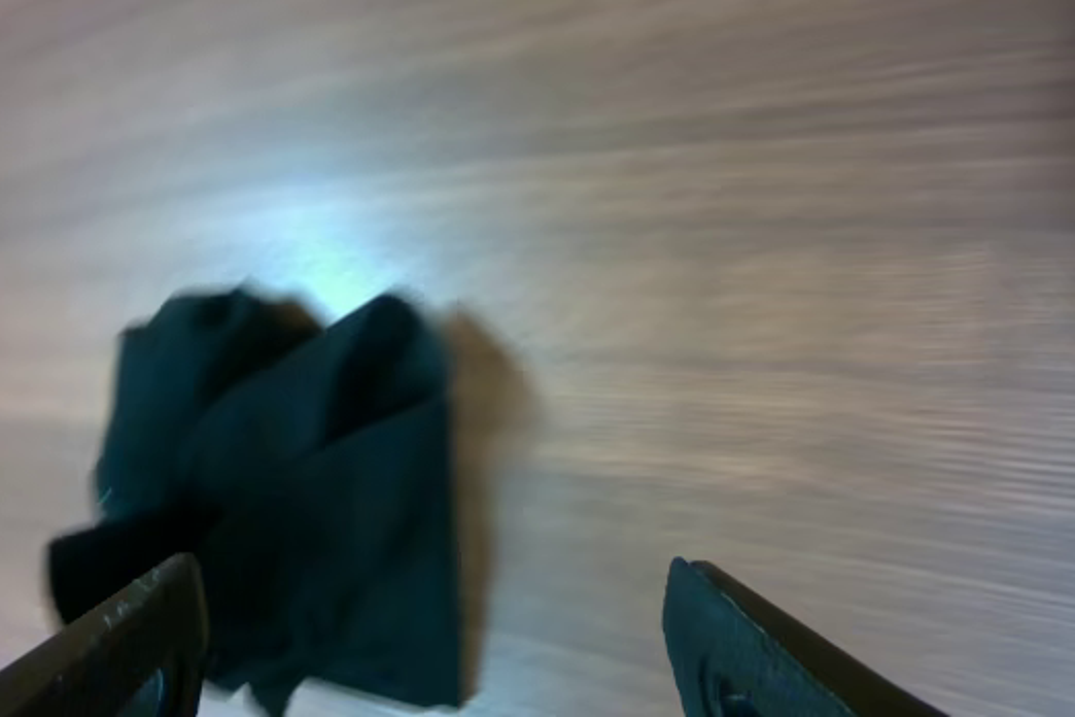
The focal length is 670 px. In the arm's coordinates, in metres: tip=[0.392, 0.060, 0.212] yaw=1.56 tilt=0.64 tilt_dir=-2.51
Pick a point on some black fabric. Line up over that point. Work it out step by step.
Black fabric: at (272, 470)
Where the gripper would land: (655, 454)
Gap right in the picture ≈ -0.168 m
Gap up in the picture ≈ -0.011 m
Picture right, in the arm's axes = (cos(yaw), sin(yaw)) = (cos(1.56), sin(1.56)) = (0.011, 1.000)
Picture up, in the arm's axes = (-sin(yaw), cos(yaw)) = (-1.000, 0.011)
Move = gap right * picture right + gap up * picture up = -0.168 * (0.011, 1.000) + (-0.011) * (-1.000, 0.011) = (0.009, -0.168) m
Goal = tip + move = (0.392, 0.060) + (0.009, -0.168) = (0.401, -0.108) m
Length of the move = sqrt(0.009^2 + (-0.168)^2) = 0.168 m
Lined up to begin with (within 0.02 m)? 0.168 >= 0.02, so no
